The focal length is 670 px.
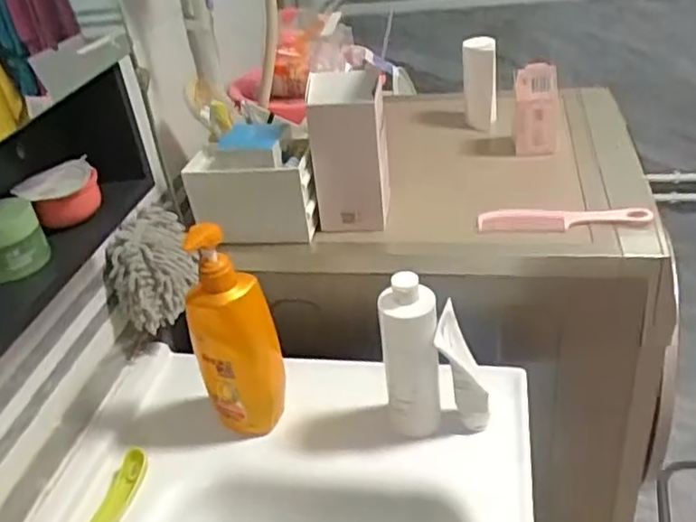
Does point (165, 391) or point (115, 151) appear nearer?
point (115, 151)

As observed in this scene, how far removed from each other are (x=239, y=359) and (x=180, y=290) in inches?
6.79

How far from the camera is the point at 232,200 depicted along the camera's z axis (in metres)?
0.87

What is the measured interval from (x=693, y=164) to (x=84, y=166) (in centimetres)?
187.0

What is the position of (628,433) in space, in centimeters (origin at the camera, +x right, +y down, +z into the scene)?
(38.3, 23.6, 91.6)

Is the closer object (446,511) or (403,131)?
(446,511)

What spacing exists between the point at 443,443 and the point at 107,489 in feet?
1.24

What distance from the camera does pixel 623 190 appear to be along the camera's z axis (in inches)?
44.32

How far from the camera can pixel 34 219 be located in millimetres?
590

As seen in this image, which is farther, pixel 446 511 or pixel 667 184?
pixel 667 184

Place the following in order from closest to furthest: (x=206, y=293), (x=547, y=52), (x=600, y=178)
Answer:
1. (x=206, y=293)
2. (x=600, y=178)
3. (x=547, y=52)

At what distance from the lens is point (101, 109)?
2.267ft

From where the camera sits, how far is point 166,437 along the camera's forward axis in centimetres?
82.8

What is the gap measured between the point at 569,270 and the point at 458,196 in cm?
32.1

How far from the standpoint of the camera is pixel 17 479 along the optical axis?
69.1 cm

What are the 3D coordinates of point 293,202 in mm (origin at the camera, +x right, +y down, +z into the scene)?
(-70, -75, 860)

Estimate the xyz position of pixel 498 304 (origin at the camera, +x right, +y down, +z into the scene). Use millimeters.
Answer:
(194, 56, 864)

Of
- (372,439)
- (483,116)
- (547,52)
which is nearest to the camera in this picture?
(372,439)

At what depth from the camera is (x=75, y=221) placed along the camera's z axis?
2.108ft

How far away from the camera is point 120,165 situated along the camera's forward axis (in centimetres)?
72.9

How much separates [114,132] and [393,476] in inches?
18.66

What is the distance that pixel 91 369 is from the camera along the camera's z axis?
0.81 meters

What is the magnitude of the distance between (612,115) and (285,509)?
76.1 centimetres
